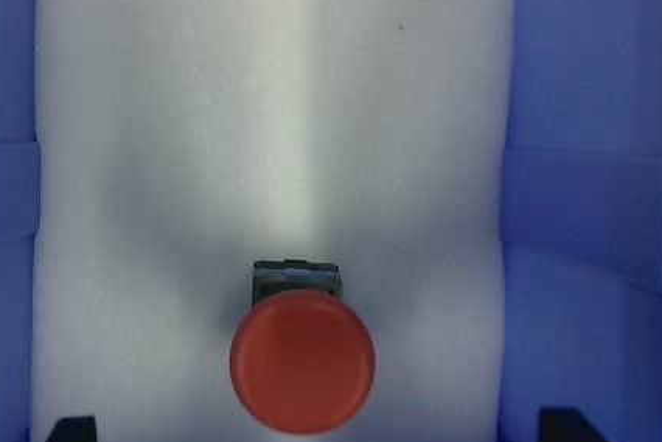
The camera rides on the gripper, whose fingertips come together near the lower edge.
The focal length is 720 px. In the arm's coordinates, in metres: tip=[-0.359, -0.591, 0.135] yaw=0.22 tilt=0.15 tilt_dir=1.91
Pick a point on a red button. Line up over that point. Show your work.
Red button: pixel (303, 364)
Going straight down, the gripper lands at: (307, 394)
Error right in the picture: about 0.000 m
Error up in the picture: about 0.007 m
Picture right, in the arm's axes = (cos(yaw), sin(yaw)) = (cos(0.22), sin(0.22)) = (0.976, 0.218)
Picture up, in the arm's axes = (-sin(yaw), cos(yaw)) = (-0.218, 0.976)
Move = error right * picture right + error up * picture up = 0.000 * (0.976, 0.218) + 0.007 * (-0.218, 0.976) = (-0.002, 0.007) m
Goal = tip + move = (-0.359, -0.591) + (-0.002, 0.007) = (-0.361, -0.584) m
Length of the move = sqrt((-0.002)^2 + 0.007^2) = 0.007 m
Lined up to begin with (within 0.02 m)? 0.007 < 0.02, so yes
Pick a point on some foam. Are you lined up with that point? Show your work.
Foam: pixel (274, 27)
Going straight down, the gripper lands at: (307, 394)
Error right in the picture: about -0.006 m
Error up in the picture: about 0.112 m
Picture right, in the arm's axes = (cos(yaw), sin(yaw)) = (cos(0.22), sin(0.22)) = (0.976, 0.218)
Picture up, in the arm's axes = (-sin(yaw), cos(yaw)) = (-0.218, 0.976)
Move = error right * picture right + error up * picture up = -0.006 * (0.976, 0.218) + 0.112 * (-0.218, 0.976) = (-0.030, 0.108) m
Goal = tip + move = (-0.359, -0.591) + (-0.030, 0.108) = (-0.389, -0.483) m
Length of the move = sqrt((-0.030)^2 + 0.108^2) = 0.112 m
Lined up (within 0.02 m)? 0.112 >= 0.02, so no
